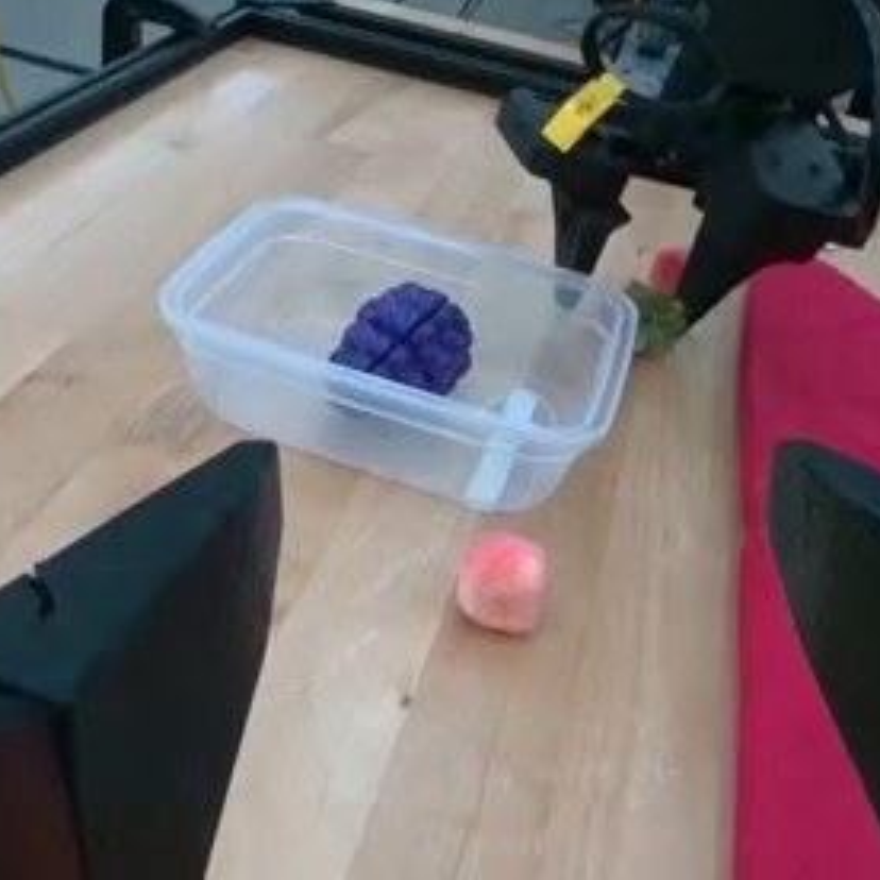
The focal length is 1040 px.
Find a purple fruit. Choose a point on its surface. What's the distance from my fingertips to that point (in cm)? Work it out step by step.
Where the fingertips would meet: at (534, 497), depth ≈ 11.0 cm
Purple fruit: at (406, 342), depth ≈ 39.8 cm
Ahead = object depth - fingertip depth = 39.8 - 11.0 = 28.8 cm
Right of the fingertips ≈ -2.3 cm
Down from the fingertips ≈ -0.9 cm
Distance = √(ahead² + right² + down²) = √(28.8² + (-2.3)² + (-0.9)²) = 28.9 cm
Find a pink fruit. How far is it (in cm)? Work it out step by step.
Position in the image: (505, 559)
Opposite edges: (500, 534), (500, 629)
Size in pixels = 629 - 534 = 95 px
Real size ≈ 3.0 cm
Depth = focal length · real size / size in pixels = 1040 · 3.0 / 95 = 32.8 cm
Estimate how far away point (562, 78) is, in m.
0.80
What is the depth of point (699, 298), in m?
0.48
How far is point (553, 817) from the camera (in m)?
0.28
